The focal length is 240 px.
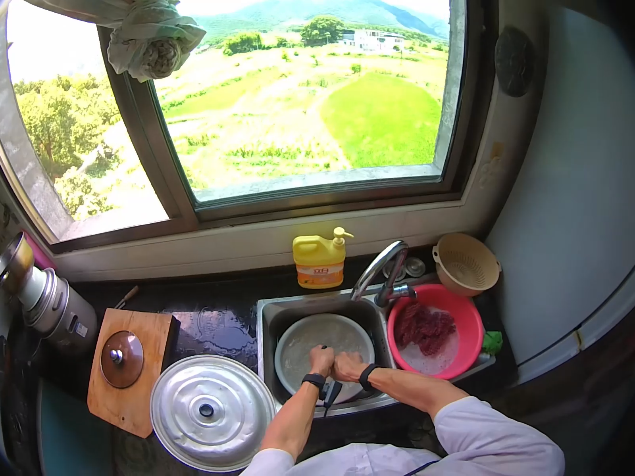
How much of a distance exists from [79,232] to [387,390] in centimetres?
132.4

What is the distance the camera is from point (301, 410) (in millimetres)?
395

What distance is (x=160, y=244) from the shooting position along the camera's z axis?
67.0 centimetres

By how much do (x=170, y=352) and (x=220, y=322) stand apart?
0.696ft

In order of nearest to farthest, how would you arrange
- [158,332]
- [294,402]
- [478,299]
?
[294,402], [158,332], [478,299]

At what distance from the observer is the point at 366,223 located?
771 millimetres

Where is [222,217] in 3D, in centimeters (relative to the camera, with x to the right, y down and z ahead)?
(-27.9, -5.9, 67.7)

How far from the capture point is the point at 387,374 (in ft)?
1.459

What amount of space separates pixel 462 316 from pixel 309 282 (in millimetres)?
578

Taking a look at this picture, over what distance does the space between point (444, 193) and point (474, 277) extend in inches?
14.26

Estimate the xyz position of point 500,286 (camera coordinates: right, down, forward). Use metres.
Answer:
(0.713, 0.192, 0.732)

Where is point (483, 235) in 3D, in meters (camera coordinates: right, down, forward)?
(0.646, -0.007, 0.782)

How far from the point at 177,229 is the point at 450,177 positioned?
34.15 inches

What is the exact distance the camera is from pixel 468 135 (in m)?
0.571

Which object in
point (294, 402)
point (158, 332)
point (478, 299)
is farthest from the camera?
point (478, 299)

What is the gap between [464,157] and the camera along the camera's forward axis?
622 millimetres

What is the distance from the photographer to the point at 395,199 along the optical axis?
2.411ft

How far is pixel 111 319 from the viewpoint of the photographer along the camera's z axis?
650 millimetres

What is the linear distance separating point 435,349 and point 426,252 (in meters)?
0.358

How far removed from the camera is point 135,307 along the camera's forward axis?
728 millimetres

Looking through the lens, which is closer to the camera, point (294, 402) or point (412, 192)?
point (294, 402)
